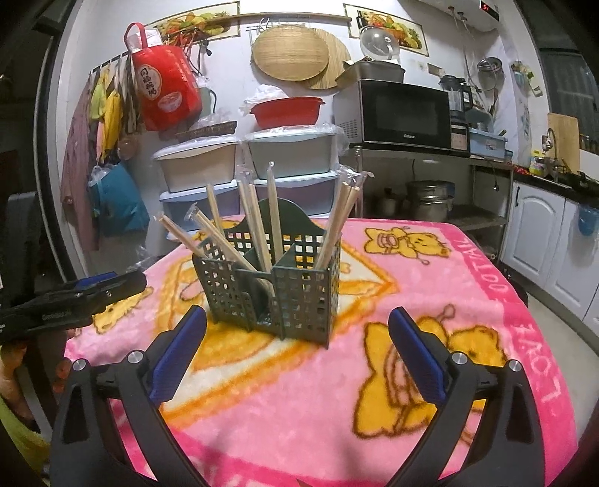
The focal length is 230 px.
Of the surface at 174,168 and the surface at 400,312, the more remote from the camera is the surface at 174,168.
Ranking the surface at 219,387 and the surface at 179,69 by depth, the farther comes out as the surface at 179,69.
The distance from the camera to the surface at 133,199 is 0.90 m.
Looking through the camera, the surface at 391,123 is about 0.72 m away.
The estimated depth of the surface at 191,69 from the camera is 0.76 m.
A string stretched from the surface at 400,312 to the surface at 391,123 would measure 0.85 m.
